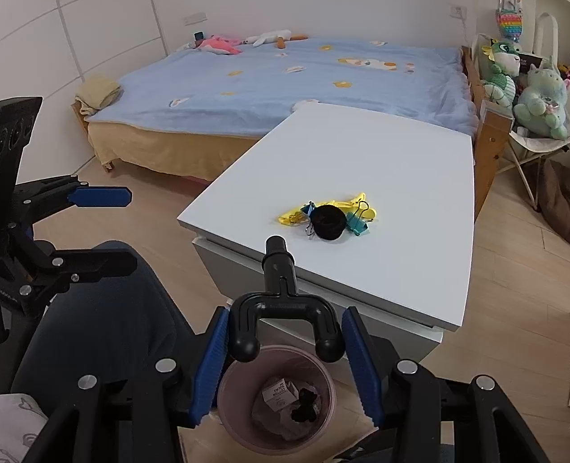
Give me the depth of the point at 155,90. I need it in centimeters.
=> I'd say 110.8cm.
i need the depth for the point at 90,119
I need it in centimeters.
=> The camera is 115.2cm from the point at 90,119.
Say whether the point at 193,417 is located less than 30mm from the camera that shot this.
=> No.
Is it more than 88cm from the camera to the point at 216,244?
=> No.
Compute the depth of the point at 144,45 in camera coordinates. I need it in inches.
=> Depth: 68.3in.
